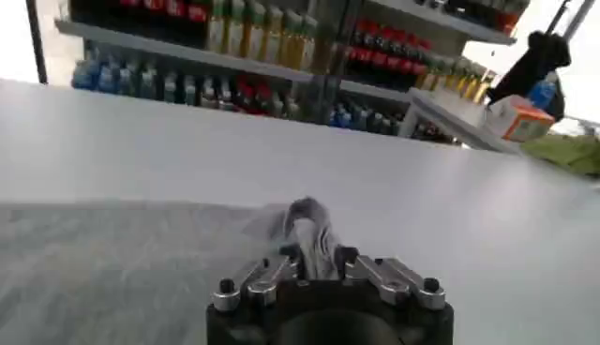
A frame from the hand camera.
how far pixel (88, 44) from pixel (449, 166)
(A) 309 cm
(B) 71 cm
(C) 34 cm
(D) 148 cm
(D) 148 cm
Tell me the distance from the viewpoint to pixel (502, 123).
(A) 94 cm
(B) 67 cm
(A) 94 cm
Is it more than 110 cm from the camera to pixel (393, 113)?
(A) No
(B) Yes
(B) Yes
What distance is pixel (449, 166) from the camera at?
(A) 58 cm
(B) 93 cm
(A) 58 cm
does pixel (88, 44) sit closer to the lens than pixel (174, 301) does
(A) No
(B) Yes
(A) No
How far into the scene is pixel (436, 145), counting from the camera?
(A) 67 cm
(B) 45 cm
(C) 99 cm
(A) 67 cm
